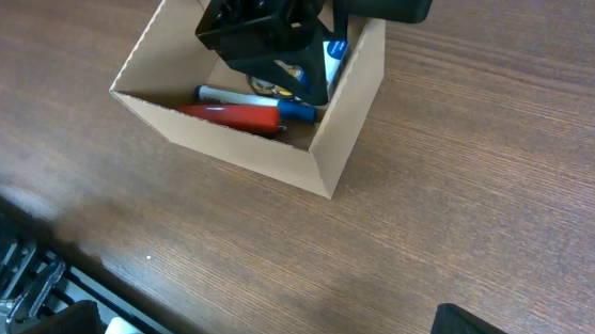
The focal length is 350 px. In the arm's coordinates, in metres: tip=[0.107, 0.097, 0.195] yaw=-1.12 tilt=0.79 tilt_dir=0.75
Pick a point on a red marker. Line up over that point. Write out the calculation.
Red marker: at (255, 118)
Spot straight below the gripper: (339, 310)
Offset right in the image ~ -0.065 m
Offset up in the image ~ 0.168 m
Image right, in the arm's axes = (cos(yaw), sin(yaw)) = (cos(-1.12), sin(-1.12)) = (0.436, -0.900)
Image up, in the arm's axes = (-sin(yaw), cos(yaw)) = (0.900, 0.436)
Move = offset right * image right + offset up * image up = -0.065 * (0.436, -0.900) + 0.168 * (0.900, 0.436) = (0.123, 0.132) m
Target = tip + move = (0.107, 0.097) + (0.123, 0.132) = (0.230, 0.229) m
Distance to move = sqrt(0.123**2 + 0.132**2) = 0.180 m
Lined up to begin with (within 0.02 m)? 0.180 >= 0.02, so no
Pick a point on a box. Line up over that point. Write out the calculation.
Box: at (170, 65)
Spot straight below the gripper: (339, 310)
Offset right in the image ~ -0.146 m
Offset up in the image ~ 0.225 m
Image right, in the arm's axes = (cos(yaw), sin(yaw)) = (cos(-1.12), sin(-1.12)) = (0.436, -0.900)
Image up, in the arm's axes = (-sin(yaw), cos(yaw)) = (0.900, 0.436)
Move = offset right * image right + offset up * image up = -0.146 * (0.436, -0.900) + 0.225 * (0.900, 0.436) = (0.139, 0.229) m
Target = tip + move = (0.107, 0.097) + (0.139, 0.229) = (0.246, 0.326) m
Distance to move = sqrt(0.139**2 + 0.229**2) = 0.268 m
Lined up to begin with (within 0.02 m)? 0.268 >= 0.02, so no
